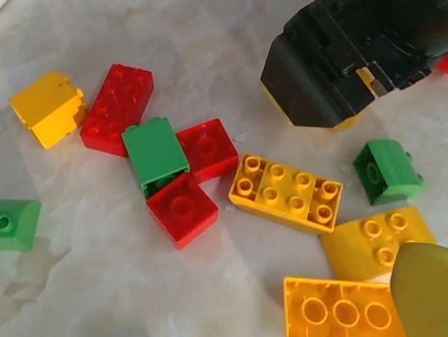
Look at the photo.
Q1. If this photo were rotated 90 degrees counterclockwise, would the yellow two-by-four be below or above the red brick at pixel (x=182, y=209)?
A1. above

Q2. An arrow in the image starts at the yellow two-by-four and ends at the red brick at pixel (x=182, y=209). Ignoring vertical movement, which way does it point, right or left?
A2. left

